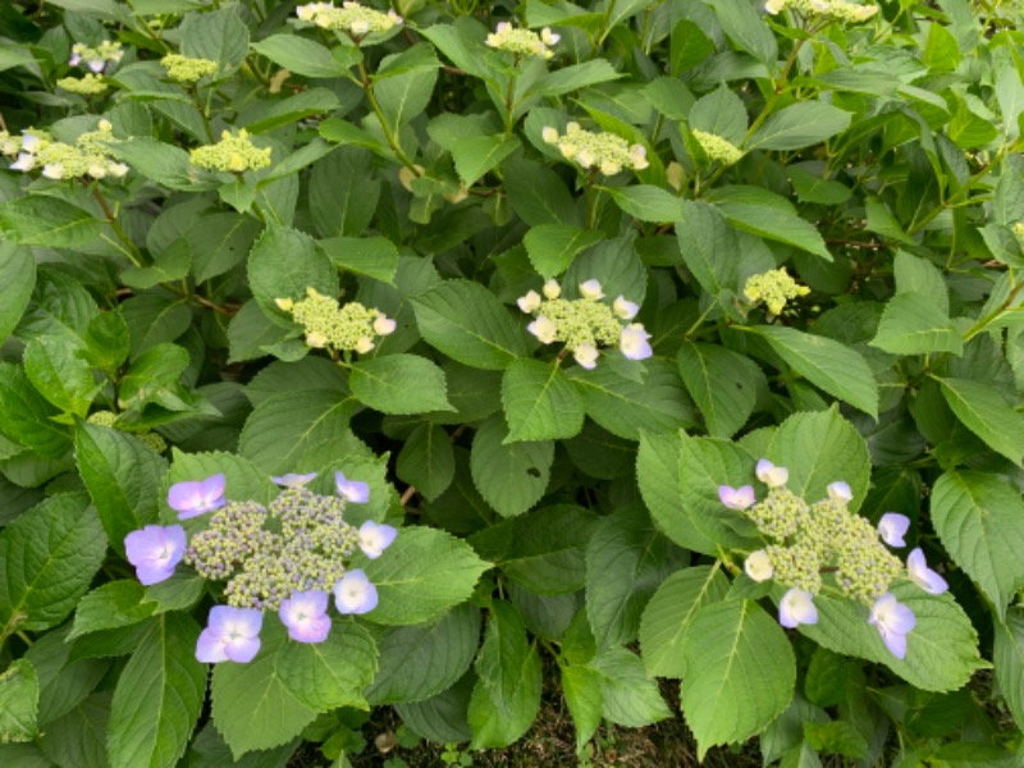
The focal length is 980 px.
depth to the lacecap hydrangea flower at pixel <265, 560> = 41.9 centimetres
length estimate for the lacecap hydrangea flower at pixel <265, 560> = 11.4 centimetres
